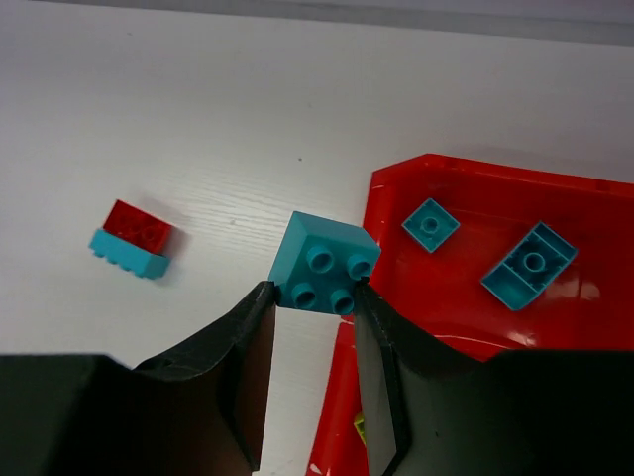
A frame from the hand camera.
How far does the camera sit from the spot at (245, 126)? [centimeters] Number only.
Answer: 37.5
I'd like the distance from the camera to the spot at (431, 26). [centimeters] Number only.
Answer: 36.2
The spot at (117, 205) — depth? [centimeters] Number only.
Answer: 35.9
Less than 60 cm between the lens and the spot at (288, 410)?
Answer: yes
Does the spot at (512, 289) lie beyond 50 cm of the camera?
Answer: no
